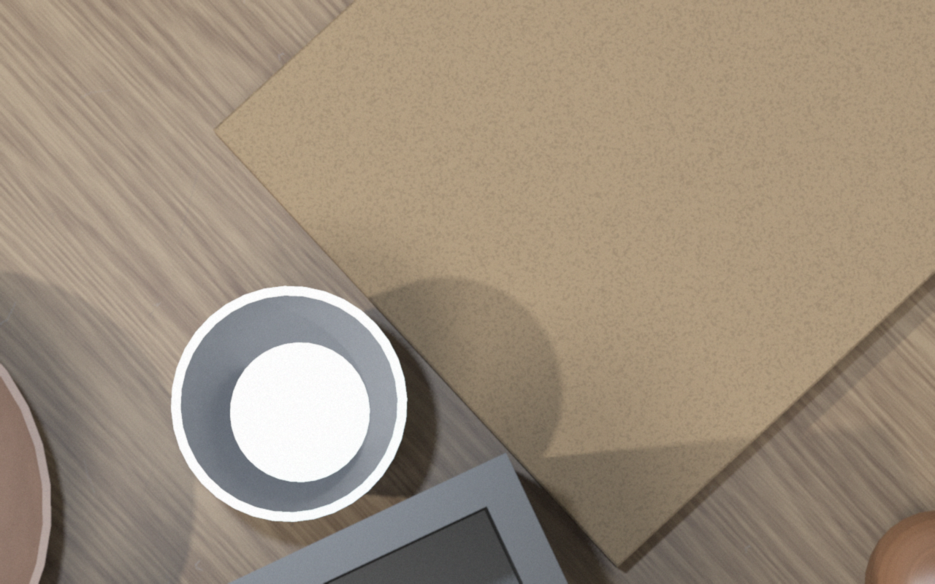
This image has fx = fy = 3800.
Question: Distance of the cup located at (x=288, y=404) from the lens, in feet? Round it.
Answer: Around 5 feet

Question: What distance separates point (x=27, y=189) from the camera, in feet? Round it.
Answer: Around 5 feet

Question: Please tell me the depth of point (x=676, y=1) as seen from the camera. Measure in feet. Round it.
Answer: Around 5 feet

Question: Depth to point (x=510, y=353), please. Measure in feet. Round it.
Answer: Around 5 feet

Question: Can you tell how far point (x=496, y=296) is from the camera, in feet? Round it.
Answer: Around 5 feet

